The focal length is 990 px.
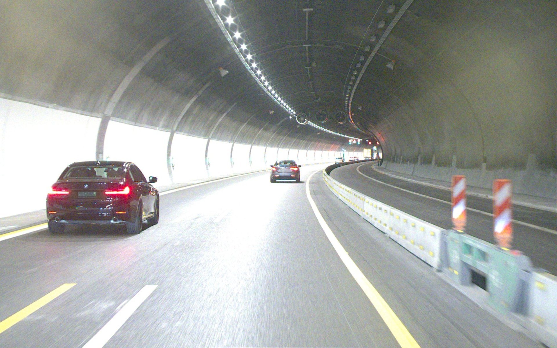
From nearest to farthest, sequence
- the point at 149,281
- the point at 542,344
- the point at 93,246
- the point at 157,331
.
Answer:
the point at 542,344, the point at 157,331, the point at 149,281, the point at 93,246

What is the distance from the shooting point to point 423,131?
77947mm

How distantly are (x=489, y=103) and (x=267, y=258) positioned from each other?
108 ft

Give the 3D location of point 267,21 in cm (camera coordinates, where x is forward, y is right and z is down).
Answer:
(4571, -42, -683)

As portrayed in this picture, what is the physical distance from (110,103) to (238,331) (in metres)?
28.7

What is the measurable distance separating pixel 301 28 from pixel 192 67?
21.7 feet

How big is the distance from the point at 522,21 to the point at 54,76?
14.7 meters

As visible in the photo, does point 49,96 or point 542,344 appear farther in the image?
point 49,96

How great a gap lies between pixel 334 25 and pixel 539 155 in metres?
14.9

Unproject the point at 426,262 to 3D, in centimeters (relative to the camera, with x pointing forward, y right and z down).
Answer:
(1475, 223, 136)

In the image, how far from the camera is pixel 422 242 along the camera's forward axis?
609 inches

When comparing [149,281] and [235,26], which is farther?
[235,26]

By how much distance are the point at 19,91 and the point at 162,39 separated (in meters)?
12.0

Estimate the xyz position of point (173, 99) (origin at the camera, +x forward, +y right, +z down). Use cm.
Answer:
(5018, -522, -355)

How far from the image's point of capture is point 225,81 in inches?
2354

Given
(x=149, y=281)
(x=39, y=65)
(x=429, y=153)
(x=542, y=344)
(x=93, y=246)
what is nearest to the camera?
(x=542, y=344)

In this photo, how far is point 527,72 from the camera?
36.2 metres

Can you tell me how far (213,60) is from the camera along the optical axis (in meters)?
50.0

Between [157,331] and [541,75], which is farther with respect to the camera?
[541,75]

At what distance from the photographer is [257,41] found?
5181 centimetres

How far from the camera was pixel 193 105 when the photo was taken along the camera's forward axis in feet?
188

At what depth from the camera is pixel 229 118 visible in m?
78.8

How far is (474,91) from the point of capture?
156 ft
